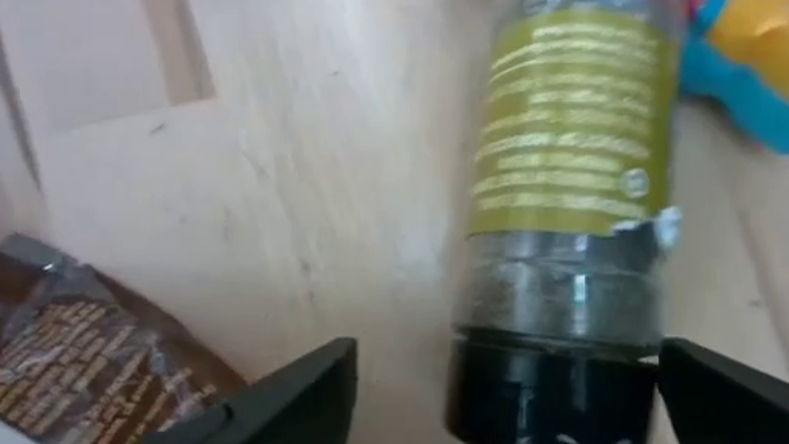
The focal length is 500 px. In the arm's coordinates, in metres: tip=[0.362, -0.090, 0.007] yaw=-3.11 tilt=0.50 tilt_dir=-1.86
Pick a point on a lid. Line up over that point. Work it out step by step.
Lid: pixel (551, 406)
Going straight down, the gripper lands at: (512, 357)
Offset right in the image ≈ 0.003 m
Offset up in the image ≈ -0.008 m
Image right, in the arm's axes = (cos(yaw), sin(yaw)) = (cos(-3.11), sin(-3.11)) = (-1.000, -0.032)
Image up, in the arm's axes = (-sin(yaw), cos(yaw)) = (0.032, -1.000)
Move = offset right × image right + offset up × image up = 0.003 × (-1.000, -0.032) + (-0.008) × (0.032, -1.000) = (-0.003, 0.008) m
Goal = tip + move = (0.362, -0.090) + (-0.003, 0.008) = (0.359, -0.082) m
Distance to move = √((-0.003)² + 0.008²) = 0.009 m
Lined up already (within 0.02 m)? 0.009 < 0.02, so yes
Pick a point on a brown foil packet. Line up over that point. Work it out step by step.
Brown foil packet: pixel (95, 372)
Going straight down, the gripper lands at: (512, 357)
Offset right in the image ≈ -0.087 m
Offset up in the image ≈ -0.003 m
Image right, in the arm's axes = (cos(yaw), sin(yaw)) = (cos(-3.11), sin(-3.11)) = (-1.000, -0.032)
Image up, in the arm's axes = (-sin(yaw), cos(yaw)) = (0.032, -1.000)
Move = offset right × image right + offset up × image up = -0.087 × (-1.000, -0.032) + (-0.003) × (0.032, -1.000) = (0.087, 0.006) m
Goal = tip + move = (0.362, -0.090) + (0.087, 0.006) = (0.449, -0.084) m
Distance to move = √(0.087² + 0.006²) = 0.087 m
Lined up already (within 0.02 m)? 0.087 ≥ 0.02, so no
